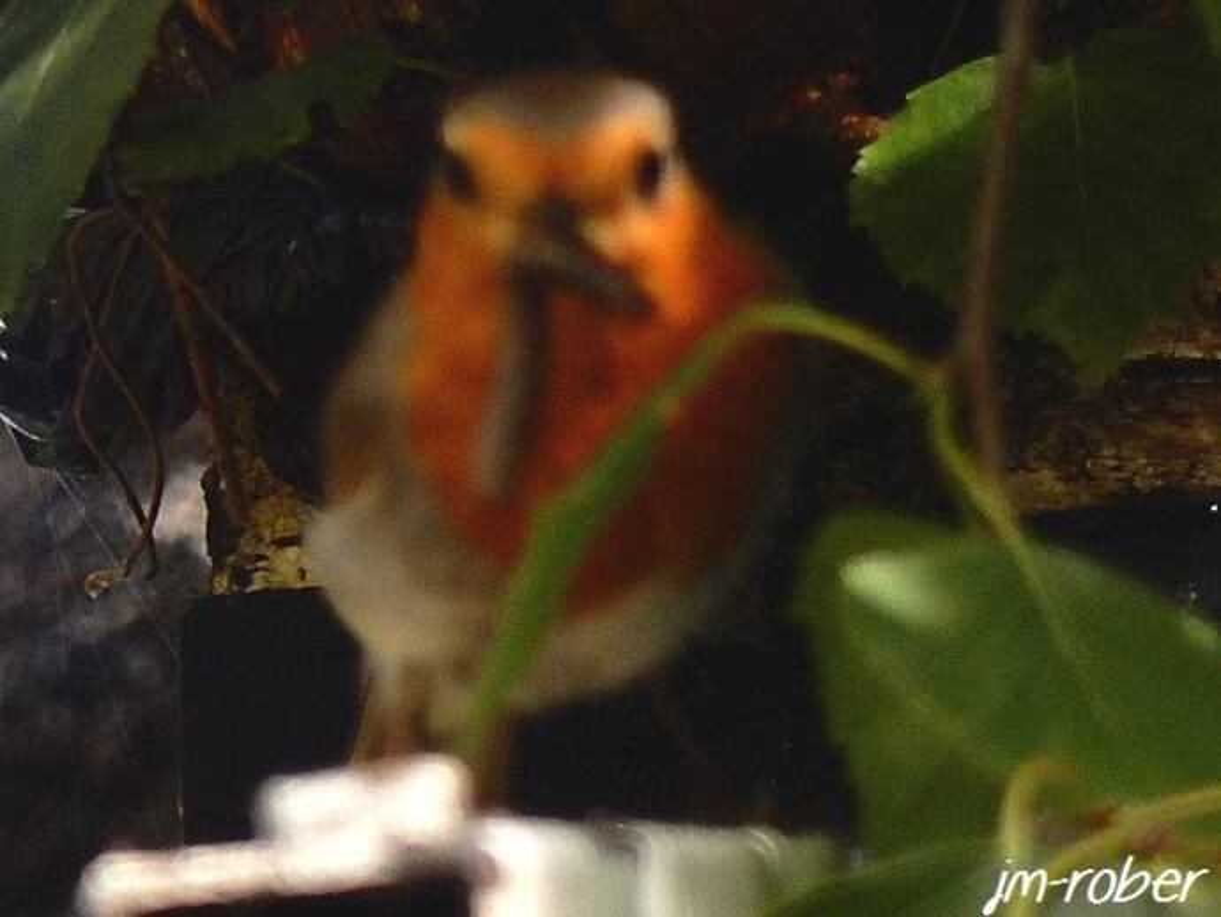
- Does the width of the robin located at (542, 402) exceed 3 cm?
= Yes.
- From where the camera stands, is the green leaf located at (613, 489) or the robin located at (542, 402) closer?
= green leaf
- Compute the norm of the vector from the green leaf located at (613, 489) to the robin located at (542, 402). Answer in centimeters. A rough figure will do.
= 6
